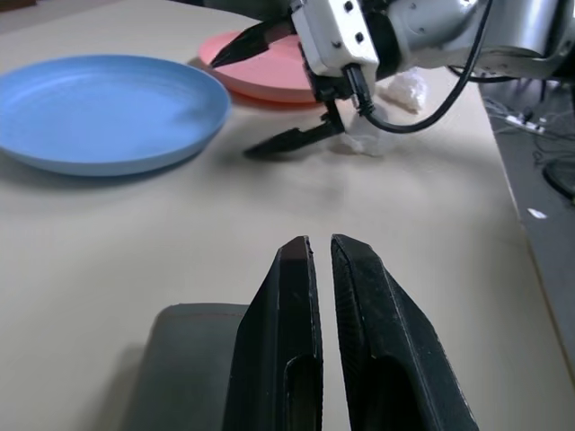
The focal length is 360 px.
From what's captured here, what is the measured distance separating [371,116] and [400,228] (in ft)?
0.276

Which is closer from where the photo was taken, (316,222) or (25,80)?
(316,222)

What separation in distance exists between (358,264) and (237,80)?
1.044 ft

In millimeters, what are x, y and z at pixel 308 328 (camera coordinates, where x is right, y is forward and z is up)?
(3, 63, -20)

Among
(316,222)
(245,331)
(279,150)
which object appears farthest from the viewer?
(279,150)

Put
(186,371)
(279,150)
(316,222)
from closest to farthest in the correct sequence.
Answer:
1. (186,371)
2. (316,222)
3. (279,150)

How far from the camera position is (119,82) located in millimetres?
348

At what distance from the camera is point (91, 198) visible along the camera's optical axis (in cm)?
23.5

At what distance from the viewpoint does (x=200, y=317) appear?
0.480 feet

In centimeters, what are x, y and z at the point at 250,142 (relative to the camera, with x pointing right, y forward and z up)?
(-3.4, 31.2, 6.6)

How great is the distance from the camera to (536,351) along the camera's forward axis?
0.196 m

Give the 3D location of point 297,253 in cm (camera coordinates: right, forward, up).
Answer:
(0.2, 8.3, -0.9)

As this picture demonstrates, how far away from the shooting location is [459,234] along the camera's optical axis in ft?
0.856

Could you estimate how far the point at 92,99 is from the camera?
321mm

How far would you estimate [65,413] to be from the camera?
143 mm

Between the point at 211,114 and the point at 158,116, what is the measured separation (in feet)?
0.156

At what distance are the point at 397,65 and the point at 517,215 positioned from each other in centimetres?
15.8

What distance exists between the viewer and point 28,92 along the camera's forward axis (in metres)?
0.301

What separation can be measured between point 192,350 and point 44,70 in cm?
31.8

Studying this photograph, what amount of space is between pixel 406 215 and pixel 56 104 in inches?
12.23

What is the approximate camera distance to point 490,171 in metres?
0.332

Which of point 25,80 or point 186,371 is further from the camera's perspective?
point 25,80

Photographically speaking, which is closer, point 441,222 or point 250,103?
point 441,222
